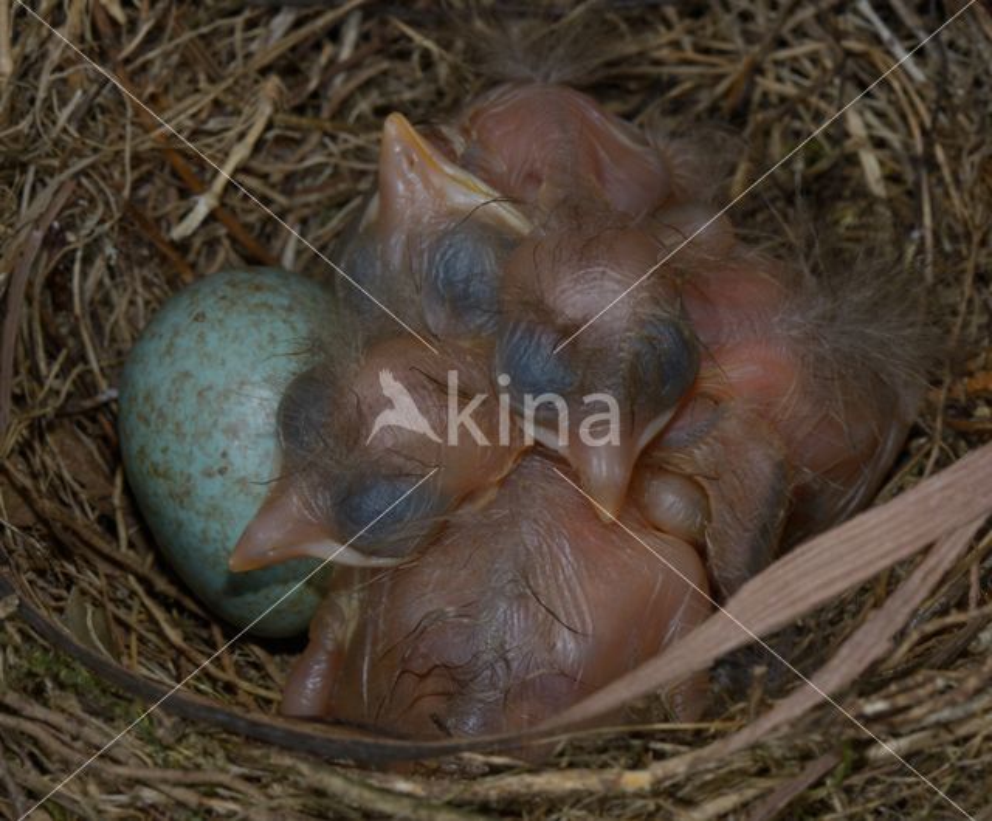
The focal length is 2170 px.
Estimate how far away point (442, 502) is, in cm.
15.6
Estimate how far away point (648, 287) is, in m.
0.156
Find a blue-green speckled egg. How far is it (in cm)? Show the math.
Position in the image: (222, 432)
Opposite edges: (219, 612), (222, 274)
Size in the image = √((222 − 219)² + (612 − 274)²) = 338 px
True size ≈ 2.6 cm
Depth = focal length × true size ÷ size in the image = 2170 × 2.6 ÷ 338 = 16.7 cm
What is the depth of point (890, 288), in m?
0.170
